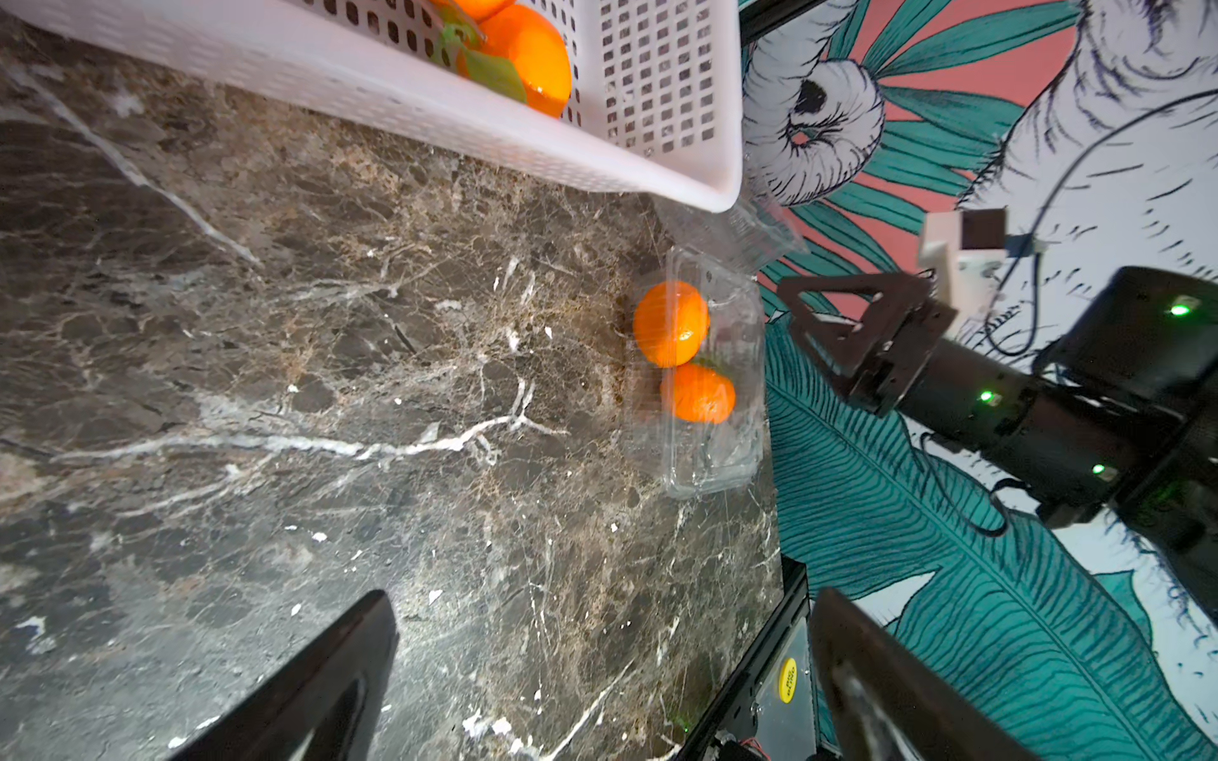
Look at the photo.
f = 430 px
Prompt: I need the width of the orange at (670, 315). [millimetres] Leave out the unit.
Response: 57

